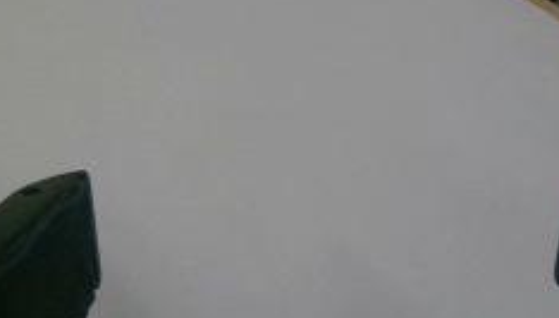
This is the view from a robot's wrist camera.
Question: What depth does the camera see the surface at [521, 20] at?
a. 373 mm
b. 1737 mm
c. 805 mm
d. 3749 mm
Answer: a.

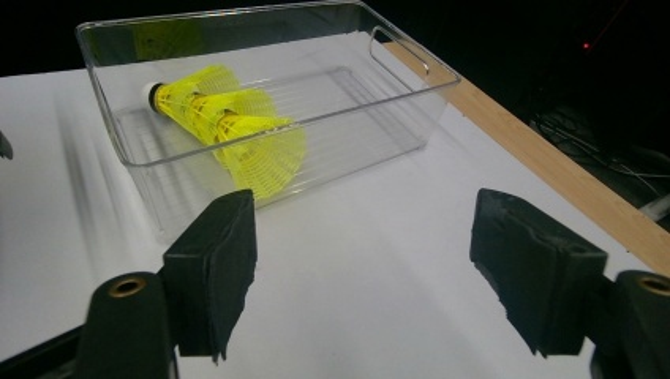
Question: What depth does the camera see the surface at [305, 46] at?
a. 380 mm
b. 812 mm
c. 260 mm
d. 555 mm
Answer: a.

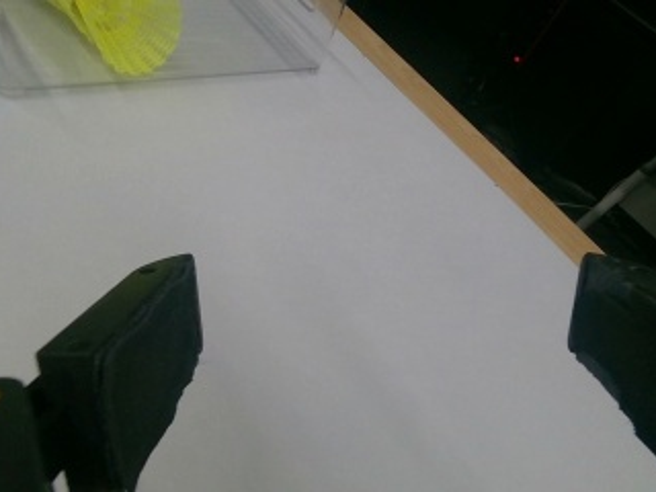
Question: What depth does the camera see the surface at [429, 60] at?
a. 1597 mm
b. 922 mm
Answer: a.

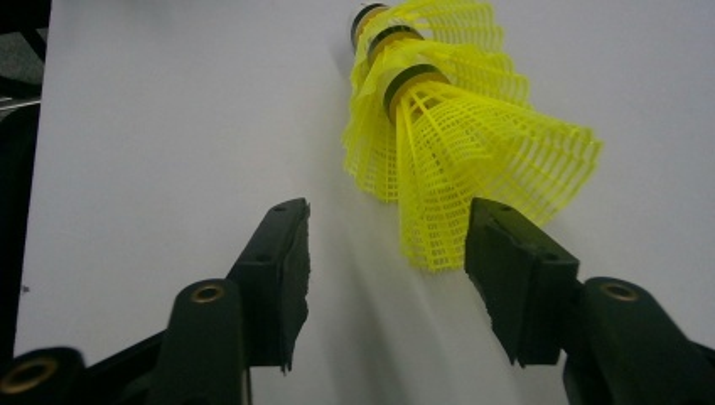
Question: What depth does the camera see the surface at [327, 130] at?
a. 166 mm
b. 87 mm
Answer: a.

